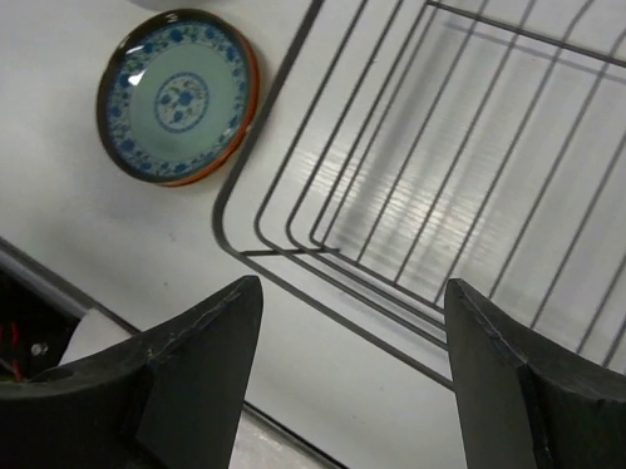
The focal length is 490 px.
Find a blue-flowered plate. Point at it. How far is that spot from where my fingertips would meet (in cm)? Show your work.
Where the fingertips would meet: pixel (350, 290), depth ≈ 14.9 cm
Blue-flowered plate: pixel (178, 85), depth ≈ 41.9 cm
Forward = object depth - fingertip depth = 41.9 - 14.9 = 27.0 cm
Right of the fingertips ≈ -15.8 cm
Down from the fingertips ≈ -14.0 cm
Distance = √(forward² + right² + down²) = √(27.0² + (-15.8)² + (-14.0)²) = 34.3 cm
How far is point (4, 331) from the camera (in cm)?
45.1
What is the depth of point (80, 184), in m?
0.459
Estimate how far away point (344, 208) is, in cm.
37.3
